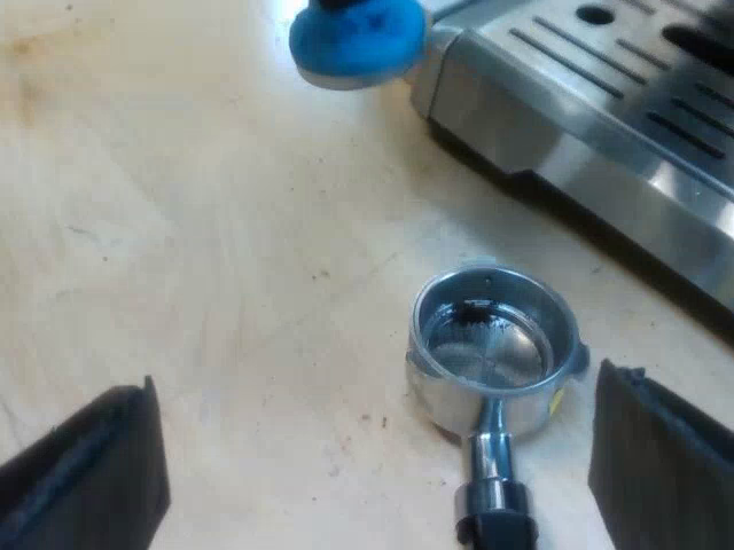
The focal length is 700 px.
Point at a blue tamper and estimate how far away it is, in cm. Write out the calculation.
Pixel: (356, 39)
Endpoints: (288, 45), (424, 45)
Span in the image = 424 − 288 = 136 px
Real span ≈ 4.9 cm
Distance = focal length × real span ÷ span in the image = 700 × 4.9 ÷ 136 = 25.2 cm
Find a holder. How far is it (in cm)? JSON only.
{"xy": [493, 351], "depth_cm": 27.7}
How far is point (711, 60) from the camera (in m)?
0.31
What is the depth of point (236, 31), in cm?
43.8
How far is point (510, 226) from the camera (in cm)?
32.7
